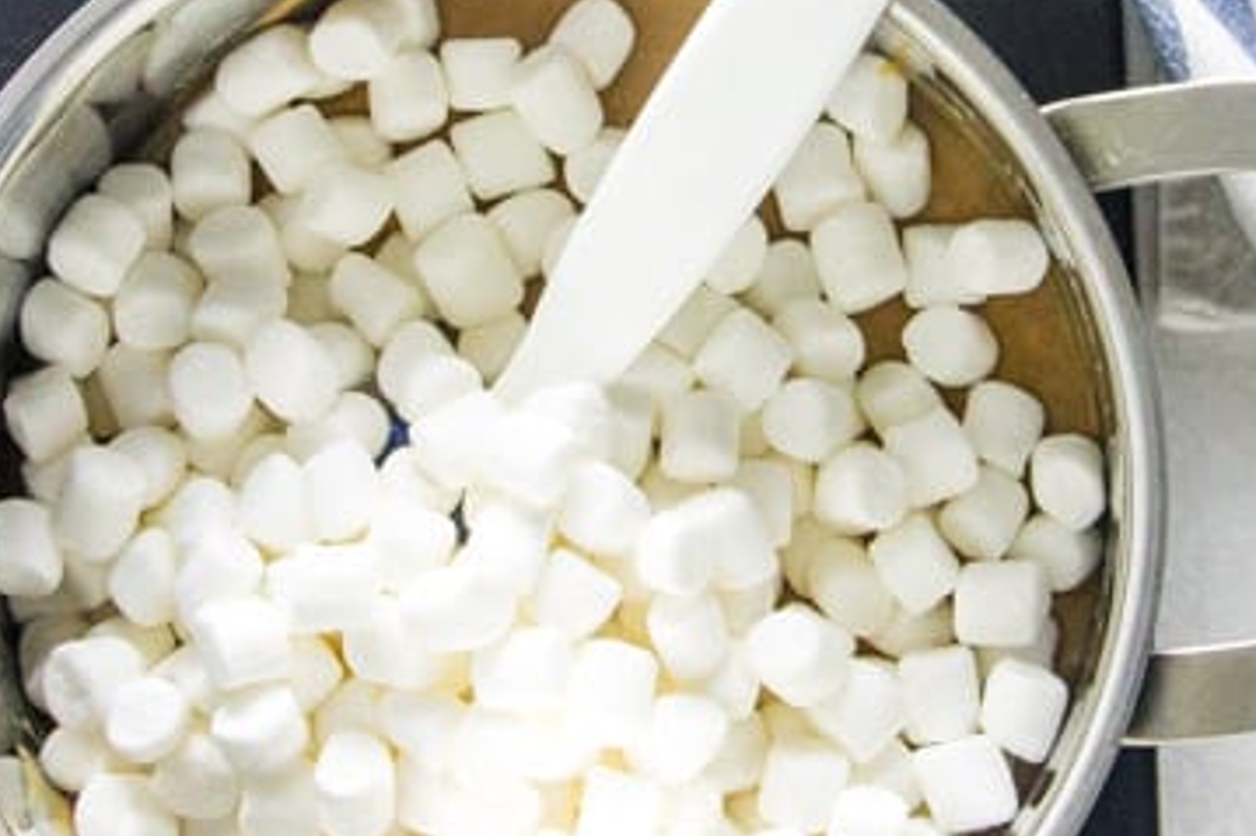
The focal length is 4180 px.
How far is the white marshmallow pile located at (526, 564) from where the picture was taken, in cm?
73.5cm
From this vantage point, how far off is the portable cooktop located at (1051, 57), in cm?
77.0cm
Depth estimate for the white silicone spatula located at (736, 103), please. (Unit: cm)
70.8cm
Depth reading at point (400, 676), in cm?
74.0cm
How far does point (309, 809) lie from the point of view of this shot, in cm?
74.1cm
